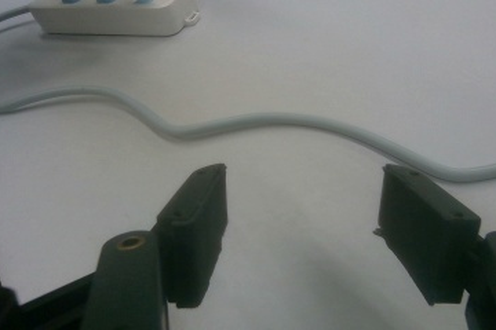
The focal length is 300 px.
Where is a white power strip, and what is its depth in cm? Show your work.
Pixel: (128, 17)
Edge pixels: (35, 17), (199, 17)
Apparent span = 199 - 35 = 164 px
Real span ~ 17.2 cm
Distance from the camera = focal length * real span / apparent span = 300 * 17.2 / 164 = 31.5 cm
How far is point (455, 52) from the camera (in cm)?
23.8
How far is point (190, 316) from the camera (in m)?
0.131
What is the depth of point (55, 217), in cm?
16.8
